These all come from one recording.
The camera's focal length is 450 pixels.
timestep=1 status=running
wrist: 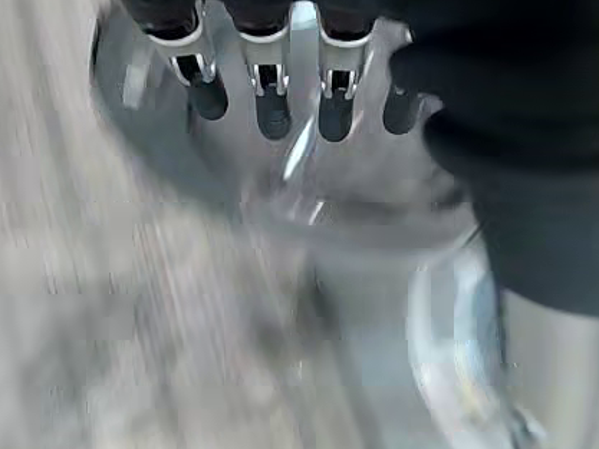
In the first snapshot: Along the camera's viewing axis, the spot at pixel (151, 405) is 24.1 inches out.
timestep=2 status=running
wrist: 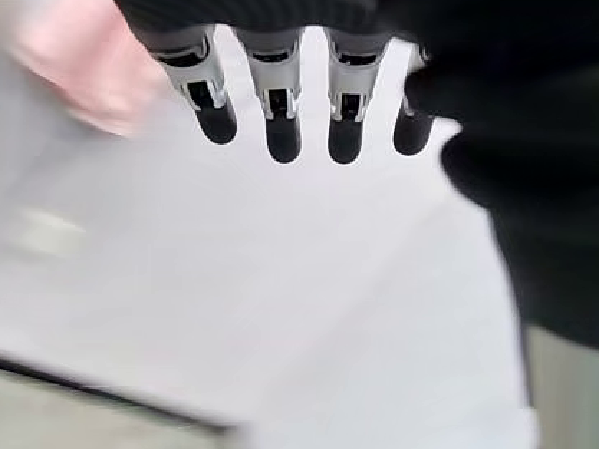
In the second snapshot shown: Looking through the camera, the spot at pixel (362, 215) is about 38.5 inches away.
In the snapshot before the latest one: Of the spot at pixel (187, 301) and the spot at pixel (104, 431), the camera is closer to the spot at pixel (104, 431).
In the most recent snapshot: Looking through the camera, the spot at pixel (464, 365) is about 33.5 inches away.
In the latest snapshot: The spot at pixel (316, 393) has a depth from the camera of 42.4 inches.
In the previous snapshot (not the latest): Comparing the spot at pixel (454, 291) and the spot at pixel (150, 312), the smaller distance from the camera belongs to the spot at pixel (454, 291).
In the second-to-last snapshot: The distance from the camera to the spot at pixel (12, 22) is 28.7 inches.
